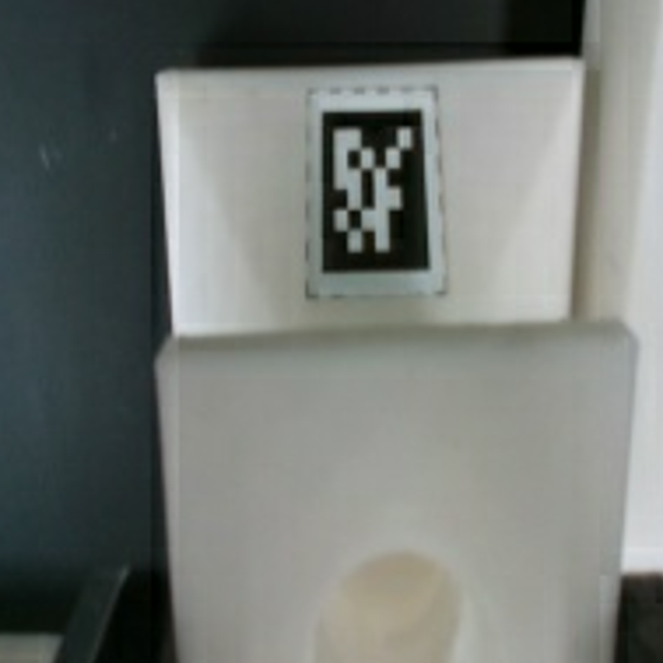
The spot at pixel (159,233) has a depth from the camera of 0.131 m.
The depth gap between the spot at pixel (643,482) and the farther spot at pixel (50,608) is 0.037 m.
The camera is separated from the spot at pixel (633,443) by 0.109 m.
From the lens, the spot at pixel (201,310) is about 0.114 m away.
The camera sees the spot at pixel (226,292) at a depth of 0.114 m.
The picture puts the spot at pixel (50,89) at a depth of 0.125 m.
The distance from the spot at pixel (201,310) to the spot at pixel (50,89) is 0.046 m.
